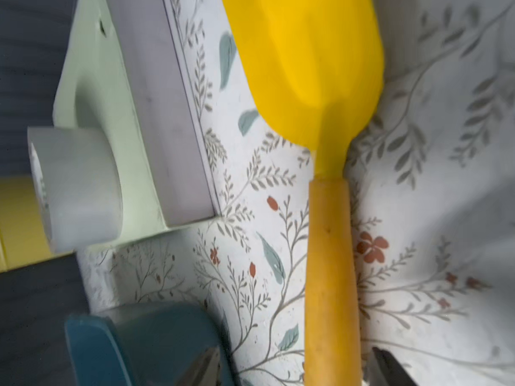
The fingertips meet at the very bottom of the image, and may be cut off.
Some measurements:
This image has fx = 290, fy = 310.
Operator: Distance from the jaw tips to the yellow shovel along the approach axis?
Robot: 0.074 meters
